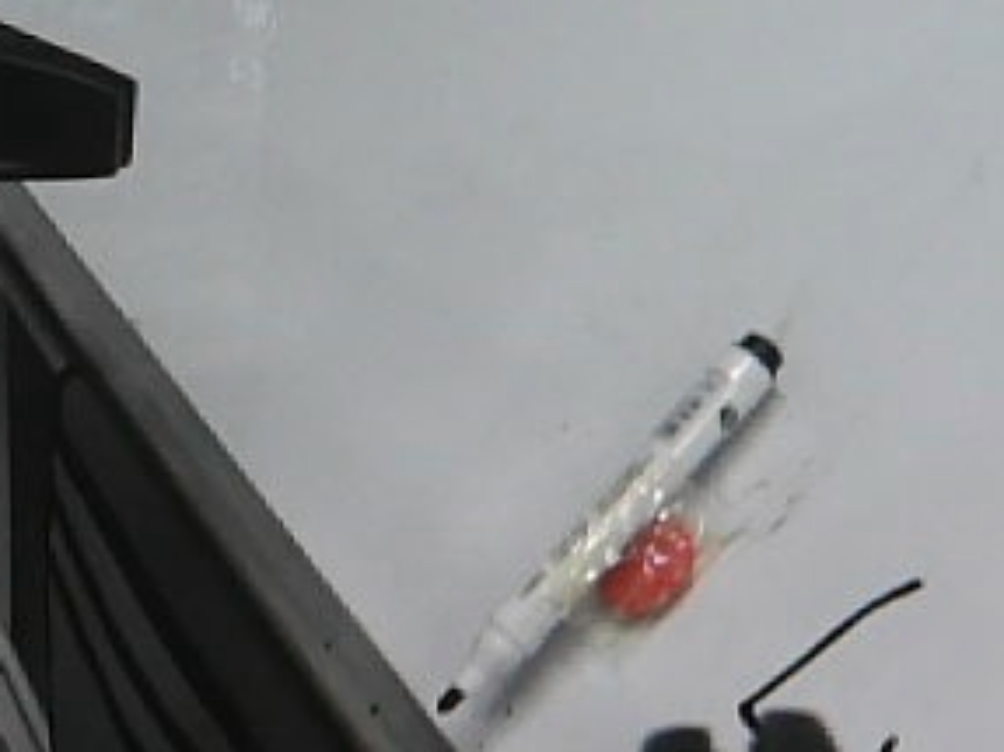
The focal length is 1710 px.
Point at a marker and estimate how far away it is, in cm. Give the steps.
Location: (736, 386)
Edges: (440, 713), (771, 347)
Size in the image = √((771 - 440)² + (713 - 347)²) = 493 px
Real size ≈ 12.9 cm
Depth = focal length · real size / size in the image = 1710 · 12.9 / 493 = 44.7 cm
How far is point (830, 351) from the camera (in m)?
0.466
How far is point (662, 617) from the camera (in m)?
0.442
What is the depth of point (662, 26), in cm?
58.1
